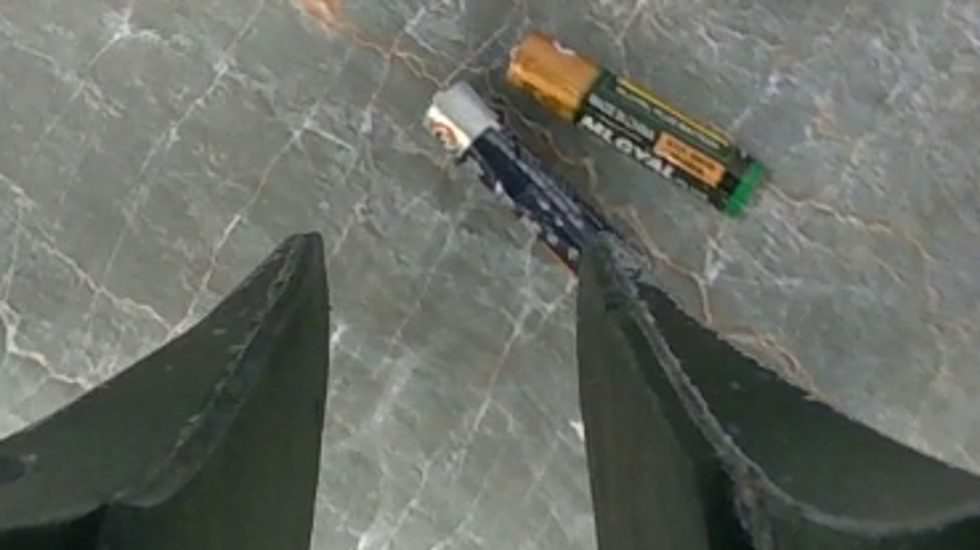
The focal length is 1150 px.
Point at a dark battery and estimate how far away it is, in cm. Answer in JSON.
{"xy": [598, 102], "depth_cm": 17.6}
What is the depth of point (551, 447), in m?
0.187
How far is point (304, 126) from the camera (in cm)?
19.8
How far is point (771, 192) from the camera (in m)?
0.179
